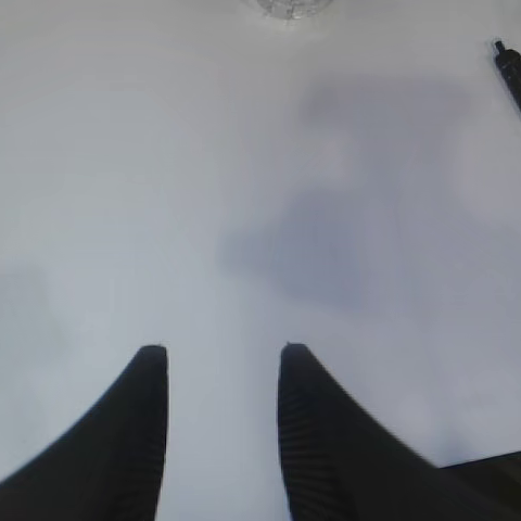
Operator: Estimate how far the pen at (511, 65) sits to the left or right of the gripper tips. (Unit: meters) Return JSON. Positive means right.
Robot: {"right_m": 0.186}
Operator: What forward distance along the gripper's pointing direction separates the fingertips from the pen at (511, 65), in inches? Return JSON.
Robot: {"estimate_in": 10.3}
